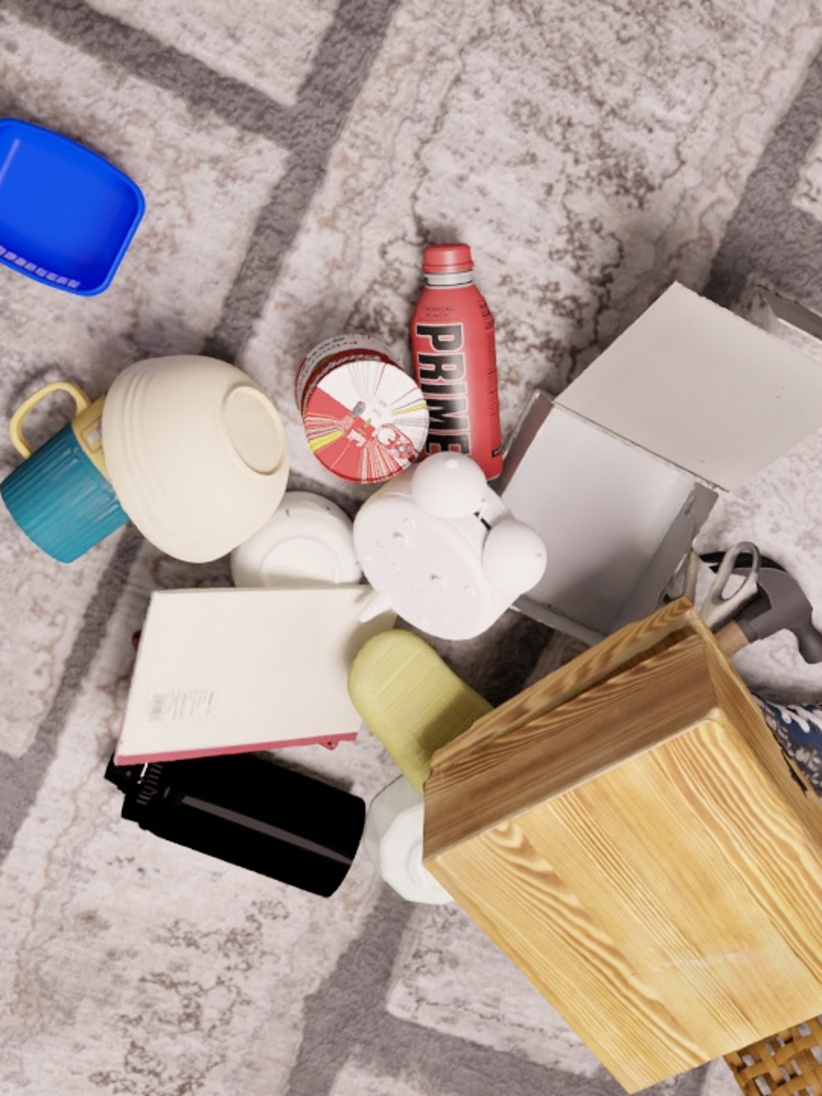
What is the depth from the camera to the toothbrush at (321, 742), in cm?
112.1
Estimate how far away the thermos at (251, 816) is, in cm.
111.2
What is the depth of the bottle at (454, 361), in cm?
104.1
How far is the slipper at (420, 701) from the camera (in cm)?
110.8
